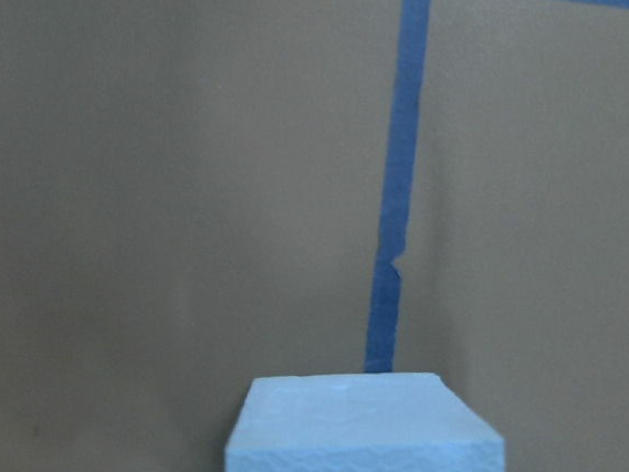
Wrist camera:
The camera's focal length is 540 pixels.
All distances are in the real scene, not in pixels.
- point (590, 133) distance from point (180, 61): 14.9 cm
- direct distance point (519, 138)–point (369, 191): 5.8 cm
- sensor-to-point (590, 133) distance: 18.8 cm
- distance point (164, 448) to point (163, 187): 8.9 cm
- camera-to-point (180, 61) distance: 19.2 cm
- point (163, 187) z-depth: 19.2 cm
